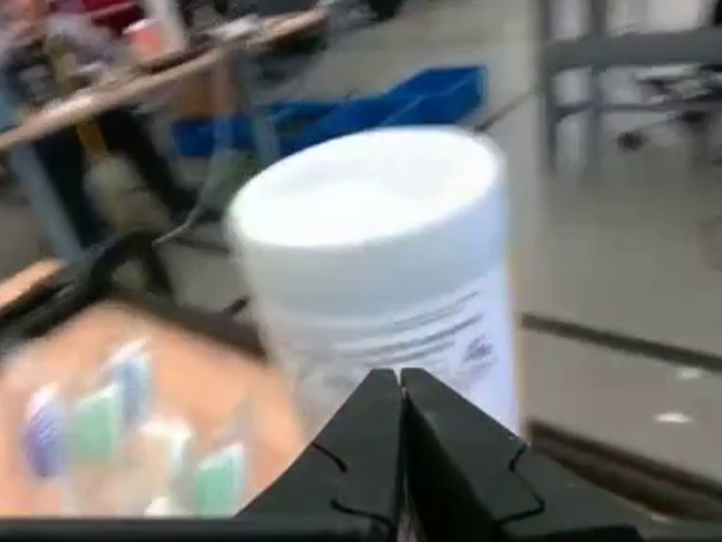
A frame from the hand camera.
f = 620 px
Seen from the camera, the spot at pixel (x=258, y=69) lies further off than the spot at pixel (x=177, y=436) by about 2.89 m.
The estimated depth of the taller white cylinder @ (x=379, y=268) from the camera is 0.20 m.
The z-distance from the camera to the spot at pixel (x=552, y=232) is 2.25 m.
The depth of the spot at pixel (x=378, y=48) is 5.22 m.
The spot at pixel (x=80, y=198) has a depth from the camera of 2.56 m.
